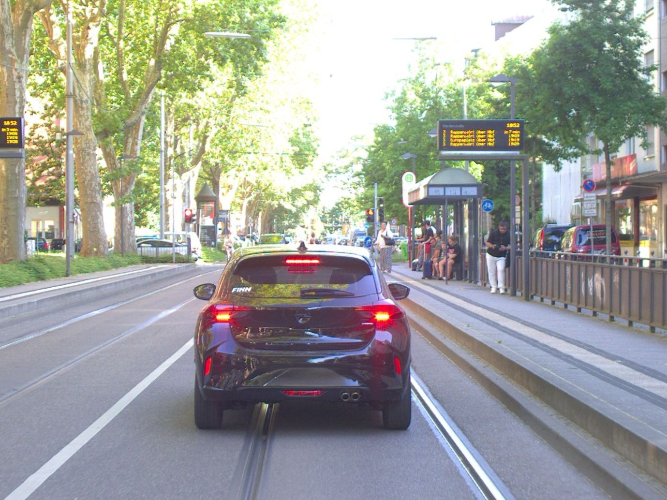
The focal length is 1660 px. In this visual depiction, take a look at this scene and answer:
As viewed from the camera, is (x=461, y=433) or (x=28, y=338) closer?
(x=461, y=433)

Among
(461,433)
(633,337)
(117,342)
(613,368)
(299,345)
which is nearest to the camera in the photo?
(299,345)

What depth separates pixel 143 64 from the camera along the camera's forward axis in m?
78.9

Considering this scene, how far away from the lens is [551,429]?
12.5 meters

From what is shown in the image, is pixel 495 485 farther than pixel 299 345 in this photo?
No

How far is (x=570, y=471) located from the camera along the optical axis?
424 inches

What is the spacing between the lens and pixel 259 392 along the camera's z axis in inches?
476

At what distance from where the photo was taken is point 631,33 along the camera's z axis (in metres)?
52.1

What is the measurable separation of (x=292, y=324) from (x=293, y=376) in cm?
38

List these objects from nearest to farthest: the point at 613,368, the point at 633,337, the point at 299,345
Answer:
the point at 299,345, the point at 613,368, the point at 633,337

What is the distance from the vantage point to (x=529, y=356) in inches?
642

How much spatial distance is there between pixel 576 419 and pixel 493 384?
390 centimetres

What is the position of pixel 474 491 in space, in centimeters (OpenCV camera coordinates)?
(85, 145, 1001)

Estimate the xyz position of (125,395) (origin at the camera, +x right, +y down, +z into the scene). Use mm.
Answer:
(-1952, 1360, 15538)

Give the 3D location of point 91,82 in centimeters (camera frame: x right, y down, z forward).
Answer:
(-945, -648, 6453)

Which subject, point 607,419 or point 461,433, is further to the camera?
point 461,433

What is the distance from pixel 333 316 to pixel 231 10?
194 feet

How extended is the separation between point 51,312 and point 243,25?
35978 millimetres

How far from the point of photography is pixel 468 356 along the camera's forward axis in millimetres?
19544

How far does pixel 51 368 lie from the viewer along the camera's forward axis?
1877cm

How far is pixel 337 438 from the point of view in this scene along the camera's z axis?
12.5 meters

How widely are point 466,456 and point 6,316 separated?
1652 cm

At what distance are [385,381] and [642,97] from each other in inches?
1617
